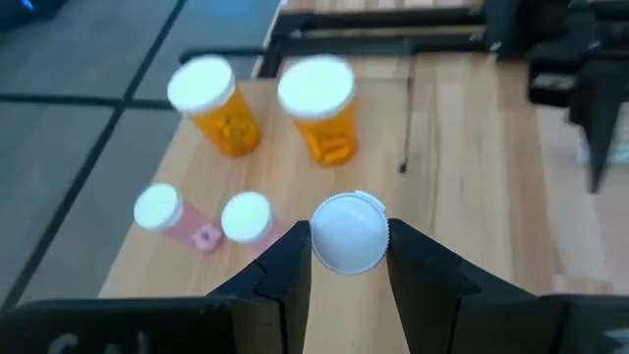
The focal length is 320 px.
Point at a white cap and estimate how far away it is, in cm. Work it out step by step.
Position in the image: (348, 222)
Edge pixels: (345, 193), (355, 273)
Apparent size = √((355 − 345)² + (273 − 193)²) = 81 px
Real size ≈ 2.4 cm
Depth = focal length × real size / apparent size = 320 × 2.4 / 81 = 9.5 cm
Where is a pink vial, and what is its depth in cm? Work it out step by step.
Position in the image: (252, 227)
Edge pixels: (225, 236), (271, 211)
Apparent size = √((271 − 225)² + (236 − 211)²) = 52 px
Real size ≈ 2.6 cm
Depth = focal length × real size / apparent size = 320 × 2.6 / 52 = 16.0 cm
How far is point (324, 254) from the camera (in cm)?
9.8
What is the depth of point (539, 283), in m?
0.30
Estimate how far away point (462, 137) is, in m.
0.39
